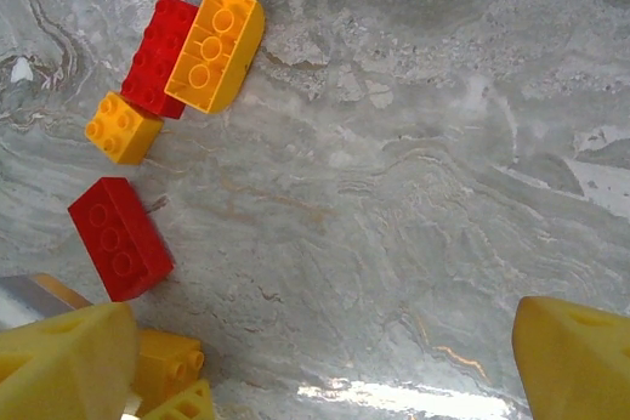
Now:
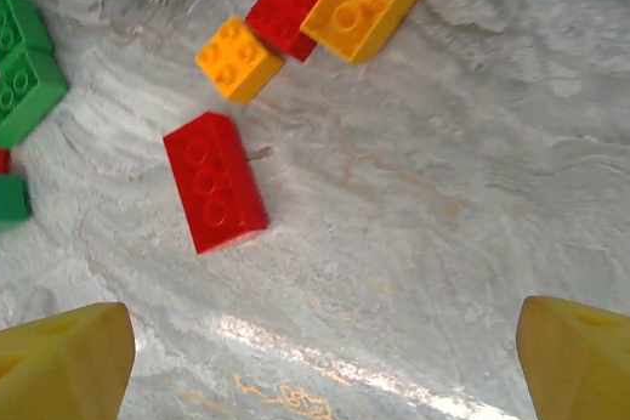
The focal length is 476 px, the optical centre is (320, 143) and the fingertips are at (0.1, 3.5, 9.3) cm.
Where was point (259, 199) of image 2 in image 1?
[163, 244]
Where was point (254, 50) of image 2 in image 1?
[131, 117]
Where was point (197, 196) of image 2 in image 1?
[105, 253]
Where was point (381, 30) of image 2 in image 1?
[230, 82]
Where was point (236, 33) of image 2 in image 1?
[114, 106]
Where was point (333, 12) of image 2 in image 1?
[188, 74]
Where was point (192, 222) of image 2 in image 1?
[104, 277]
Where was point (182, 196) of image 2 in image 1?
[92, 256]
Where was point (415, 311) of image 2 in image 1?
[305, 310]
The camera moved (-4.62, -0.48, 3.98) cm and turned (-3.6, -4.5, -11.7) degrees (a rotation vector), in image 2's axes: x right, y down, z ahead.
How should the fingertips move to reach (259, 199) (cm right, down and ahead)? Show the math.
In image 1: (163, 244)
Lens distortion: small
Without the rotation = (163, 244) rotated by (3.6, 4.5, 11.7) degrees = (191, 182)
Disparity in x = 191 - 259 = -68 px
Pixels from centre = 191 - 320 = -129 px
Depth = (focal length × move right - pixels from centre × move ahead) / disparity = (476 × (-4.62) - (-129) × 3.98) / (-68) = (-2199.12 - (-513.42)) / (-68) = -1685.7 / (-68) = 24.8 cm
Right of the camera = (x - centre x) × depth / focal length = (259 - 320) × 24.8 / 476 = -3.2 cm
Down from the camera = (y - centre y) × depth / focal length = (199 - 143) × 24.8 / 476 = 2.9 cm
From the fingertips = (right, down, depth) - fingertips = (-3.2, 2.9, 24.8) - (0.1, 3.5, 9.3) = (-3.3, -0.6, 15.5) cm
If I closed now, would that point be between the fingertips? no
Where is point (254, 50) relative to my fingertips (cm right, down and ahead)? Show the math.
In image 1: (131, 117)
Lens distortion: small
Without the rotation = (131, 117) rotated by (3.6, 4.5, 11.7) degrees = (183, 55)
Disparity in x = 183 - 254 = -71 px
Pixels from centre = 183 - 320 = -137 px
Depth = (focal length × move right - pixels from centre × move ahead) / disparity = (476 × (-4.62) - (-137) × 3.98) / (-71) = (-2199.12 - (-545.26)) / (-71) = -1653.86 / (-71) = 23.3 cm
Right of the camera = (x - centre x) × depth / focal length = (254 - 320) × 23.3 / 476 = -3.2 cm
Down from the camera = (y - centre y) × depth / focal length = (50 - 143) × 23.3 / 476 = -4.6 cm
From the fingertips = (right, down, depth) - fingertips = (-3.2, -4.6, 23.3) - (0.1, 3.5, 9.3) = (-3.3, -8.1, 14.0) cm
If I closed now, would that point be between the fingertips? no
